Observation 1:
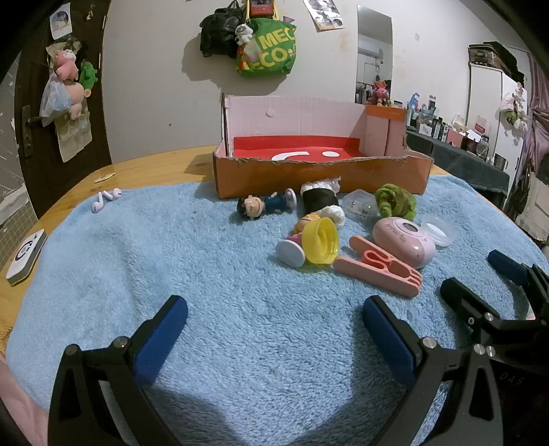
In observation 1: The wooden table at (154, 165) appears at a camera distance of 36.6 cm.
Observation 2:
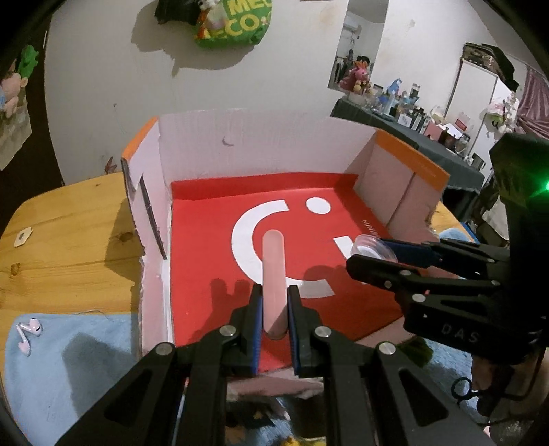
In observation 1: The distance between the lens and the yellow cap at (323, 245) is 13.2 cm.
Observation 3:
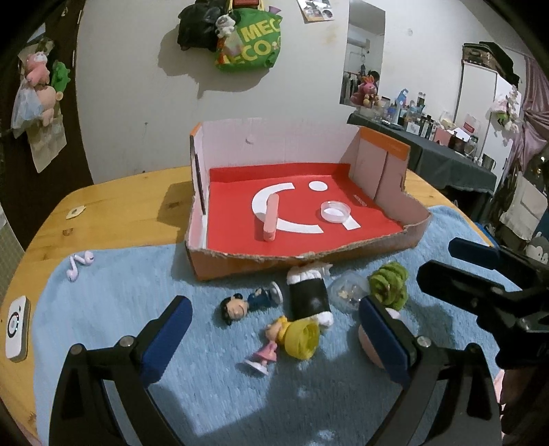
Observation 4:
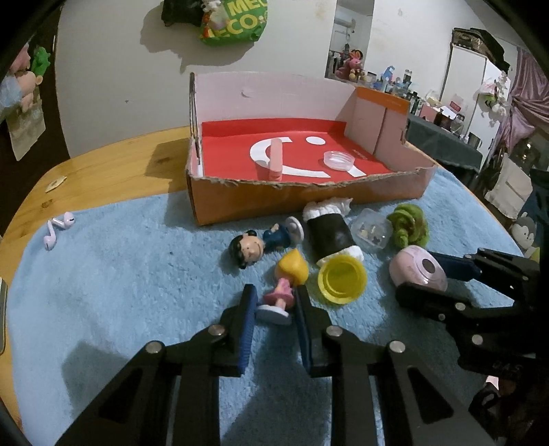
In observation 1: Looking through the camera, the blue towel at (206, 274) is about 13.1 cm away.
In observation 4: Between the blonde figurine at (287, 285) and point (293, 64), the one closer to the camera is the blonde figurine at (287, 285).
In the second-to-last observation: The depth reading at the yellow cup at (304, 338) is 13.6 cm.
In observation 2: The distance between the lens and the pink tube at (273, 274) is 11.2 cm.
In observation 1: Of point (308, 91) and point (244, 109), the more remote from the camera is point (308, 91).
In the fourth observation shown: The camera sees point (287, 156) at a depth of 26.2 cm.
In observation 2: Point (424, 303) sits 7.4 cm from the camera.
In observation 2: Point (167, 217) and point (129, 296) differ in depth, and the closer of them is point (129, 296).
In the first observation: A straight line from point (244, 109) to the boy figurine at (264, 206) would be 25.5 cm long.
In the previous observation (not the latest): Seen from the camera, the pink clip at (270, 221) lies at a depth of 22.9 cm.
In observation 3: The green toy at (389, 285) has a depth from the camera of 15.5 cm.
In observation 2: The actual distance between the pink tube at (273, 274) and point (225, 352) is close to 5.1 cm.
